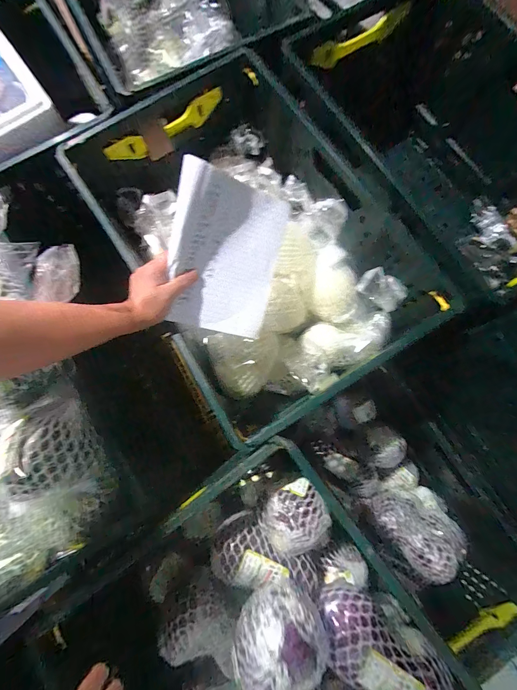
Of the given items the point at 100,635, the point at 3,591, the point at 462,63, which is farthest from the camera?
the point at 462,63

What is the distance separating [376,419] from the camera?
841 millimetres

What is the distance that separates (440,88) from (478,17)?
0.384 feet

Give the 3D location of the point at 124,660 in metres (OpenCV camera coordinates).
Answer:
(-0.220, 0.515, 0.484)

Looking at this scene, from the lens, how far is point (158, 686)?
469mm

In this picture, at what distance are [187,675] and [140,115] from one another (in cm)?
95.9

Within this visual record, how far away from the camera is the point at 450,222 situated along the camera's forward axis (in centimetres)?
82.9

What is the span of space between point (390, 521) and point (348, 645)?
13.50 inches

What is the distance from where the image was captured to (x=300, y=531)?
17.21 inches

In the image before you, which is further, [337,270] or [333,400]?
[333,400]

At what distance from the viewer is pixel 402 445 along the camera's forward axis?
0.799m

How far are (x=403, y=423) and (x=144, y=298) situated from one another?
2.436 feet

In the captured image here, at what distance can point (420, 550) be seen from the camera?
662 mm

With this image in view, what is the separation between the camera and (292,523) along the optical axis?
44.1 centimetres

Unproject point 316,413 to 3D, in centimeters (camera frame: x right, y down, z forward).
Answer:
(17.4, 20.7, 89.5)

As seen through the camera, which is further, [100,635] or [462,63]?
[462,63]

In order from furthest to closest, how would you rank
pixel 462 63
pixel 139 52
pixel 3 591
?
pixel 139 52, pixel 462 63, pixel 3 591

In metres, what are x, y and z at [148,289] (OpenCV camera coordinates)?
(-0.147, -0.074, 0.395)

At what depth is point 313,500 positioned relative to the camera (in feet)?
1.512

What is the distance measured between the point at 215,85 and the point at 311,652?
89.5 centimetres

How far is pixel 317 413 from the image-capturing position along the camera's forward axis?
2.937 ft

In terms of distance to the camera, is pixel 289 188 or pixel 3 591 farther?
pixel 289 188

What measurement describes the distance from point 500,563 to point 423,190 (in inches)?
41.29
